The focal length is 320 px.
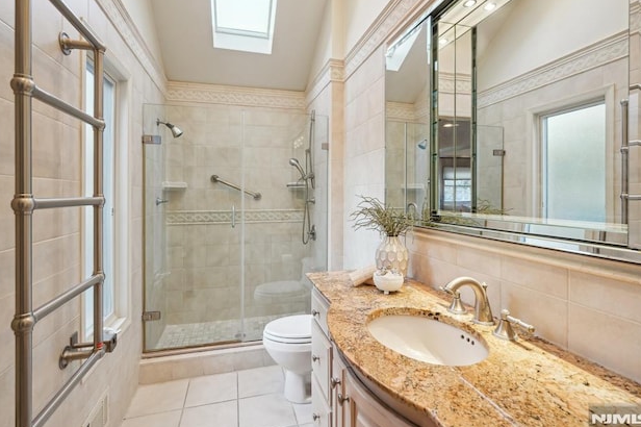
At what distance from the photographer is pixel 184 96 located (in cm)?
314

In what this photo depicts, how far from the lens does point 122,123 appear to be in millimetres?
1982

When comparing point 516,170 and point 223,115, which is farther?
point 223,115

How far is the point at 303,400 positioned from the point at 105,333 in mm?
1245

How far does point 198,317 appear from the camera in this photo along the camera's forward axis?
114 inches

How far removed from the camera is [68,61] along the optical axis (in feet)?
4.11

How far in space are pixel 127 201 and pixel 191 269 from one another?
110cm

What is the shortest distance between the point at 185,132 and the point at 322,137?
4.01 feet

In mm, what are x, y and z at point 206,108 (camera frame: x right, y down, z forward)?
(-1030, -946, 2854)

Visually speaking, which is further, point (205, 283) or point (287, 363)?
point (205, 283)

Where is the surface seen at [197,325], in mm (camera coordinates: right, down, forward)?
(-1105, 1003, 2837)

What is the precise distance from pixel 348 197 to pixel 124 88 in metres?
1.68

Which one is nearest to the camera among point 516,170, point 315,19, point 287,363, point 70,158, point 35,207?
point 35,207

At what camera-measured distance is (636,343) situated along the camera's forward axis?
72 centimetres

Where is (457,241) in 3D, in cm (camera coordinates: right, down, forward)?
(58, 12, 133)

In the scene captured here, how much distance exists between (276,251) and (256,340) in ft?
2.67

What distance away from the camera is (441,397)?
66 cm

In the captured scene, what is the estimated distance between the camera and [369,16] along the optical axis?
6.89ft

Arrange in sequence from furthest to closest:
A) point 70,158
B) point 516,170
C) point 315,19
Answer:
point 315,19 → point 70,158 → point 516,170

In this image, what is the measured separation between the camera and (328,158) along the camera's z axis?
264 cm

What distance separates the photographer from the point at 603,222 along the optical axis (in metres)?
0.81

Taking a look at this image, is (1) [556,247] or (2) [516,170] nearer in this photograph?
(1) [556,247]

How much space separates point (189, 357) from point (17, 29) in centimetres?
216
